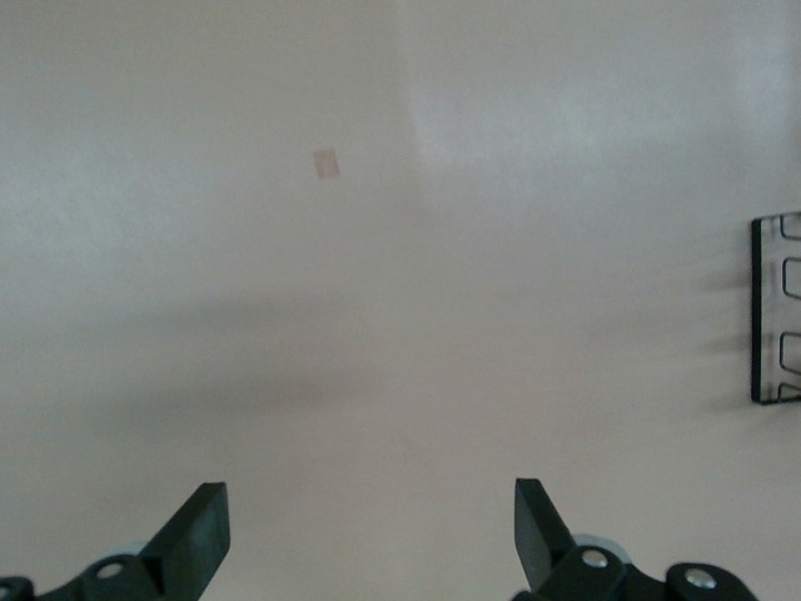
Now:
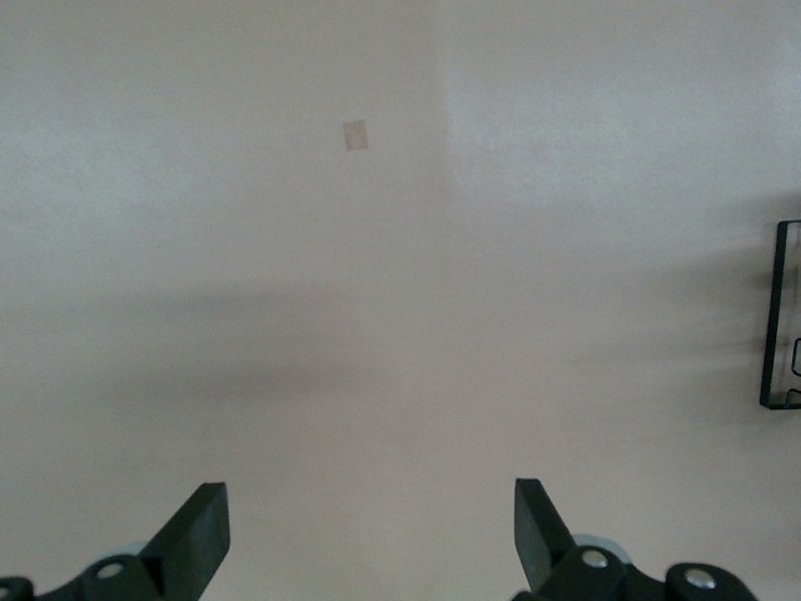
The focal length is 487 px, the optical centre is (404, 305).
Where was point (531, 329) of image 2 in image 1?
[516, 342]
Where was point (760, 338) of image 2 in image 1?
[745, 334]
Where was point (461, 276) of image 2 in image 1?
[442, 294]
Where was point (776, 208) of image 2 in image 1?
[749, 206]
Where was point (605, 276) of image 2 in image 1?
[586, 283]
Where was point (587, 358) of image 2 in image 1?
[575, 366]
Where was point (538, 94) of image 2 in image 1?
[504, 109]
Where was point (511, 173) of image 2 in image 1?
[483, 188]
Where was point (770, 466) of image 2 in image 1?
[767, 460]
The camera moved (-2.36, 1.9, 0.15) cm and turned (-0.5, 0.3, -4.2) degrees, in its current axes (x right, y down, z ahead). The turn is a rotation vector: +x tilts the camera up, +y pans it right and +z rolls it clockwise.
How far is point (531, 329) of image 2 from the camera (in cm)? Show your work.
In image 1: (516, 342)
Lens distortion: small
With the camera's turn undone = (516, 342) rotated by (0.5, -0.3, 4.2) degrees = (510, 346)
Shift in x = 510 - 531 = -21 px
Pixels from centre = 510 - 404 = 106 px
Depth = (focal length * move right - pixels from centre * move ahead) / shift = (487 * (-2.36) - 106 * 0.15) / (-21) = (-1149.32 - 15.9) / (-21) = -1165.22 / (-21) = 55.5 cm
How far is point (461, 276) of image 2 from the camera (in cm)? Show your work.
In image 1: (442, 294)
Lens distortion: small
With the camera's turn undone = (442, 294) rotated by (0.5, -0.3, 4.2) degrees = (440, 292)
Shift in x = 440 - 461 = -21 px
Pixels from centre = 440 - 404 = 36 px
Depth = (focal length * move right - pixels from centre * move ahead) / shift = (487 * (-2.36) - 36 * 0.15) / (-21) = (-1149.32 - 5.4) / (-21) = -1154.72 / (-21) = 55.0 cm
